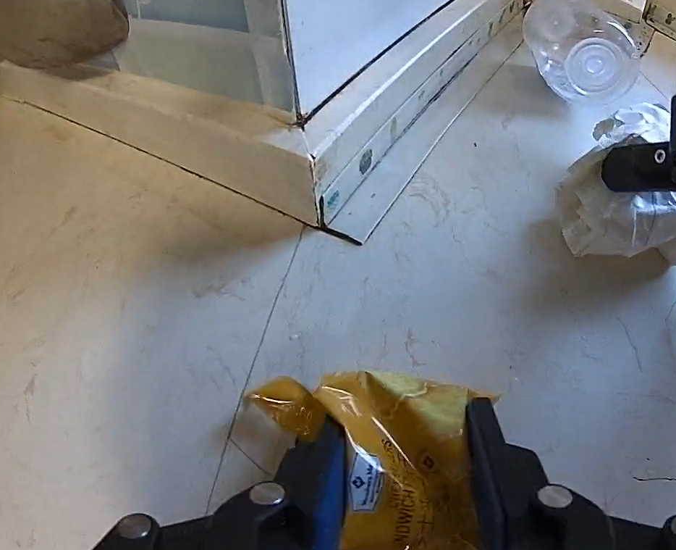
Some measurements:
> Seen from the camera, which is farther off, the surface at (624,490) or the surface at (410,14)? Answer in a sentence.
Ranking the surface at (624,490) and the surface at (410,14) by depth, the farther comes out as the surface at (410,14).
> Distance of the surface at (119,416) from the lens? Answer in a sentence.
The estimated depth of the surface at (119,416) from the camera is 6 in.
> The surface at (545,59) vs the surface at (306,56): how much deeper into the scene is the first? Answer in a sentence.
The front-to-back separation from the surface at (306,56) back to the surface at (545,59) is 2 in.
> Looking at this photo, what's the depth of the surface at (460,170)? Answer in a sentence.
Measured from the camera, the surface at (460,170) is 8 in away.
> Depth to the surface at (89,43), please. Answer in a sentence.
The camera depth at the surface at (89,43) is 6 in.
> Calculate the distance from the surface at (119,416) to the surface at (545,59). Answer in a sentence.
Measured point to point, the surface at (119,416) and the surface at (545,59) are 10 in apart.
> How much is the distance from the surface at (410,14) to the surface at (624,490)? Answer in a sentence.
Measured in 3D, the distance from the surface at (410,14) to the surface at (624,490) is 9 in.
